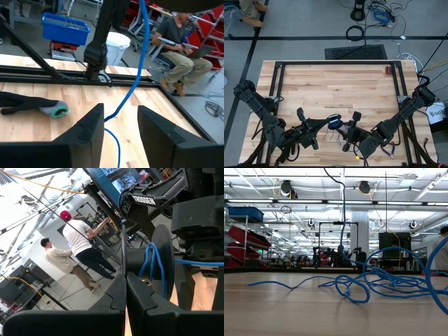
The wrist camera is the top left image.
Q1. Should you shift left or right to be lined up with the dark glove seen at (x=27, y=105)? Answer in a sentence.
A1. To line up with the dark glove seen at (x=27, y=105), the gripper must shift left.

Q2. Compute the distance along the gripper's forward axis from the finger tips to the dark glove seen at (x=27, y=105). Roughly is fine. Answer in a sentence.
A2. The remaining forward travel before the fingers are even with the dark glove seen at (x=27, y=105) is 11 in.

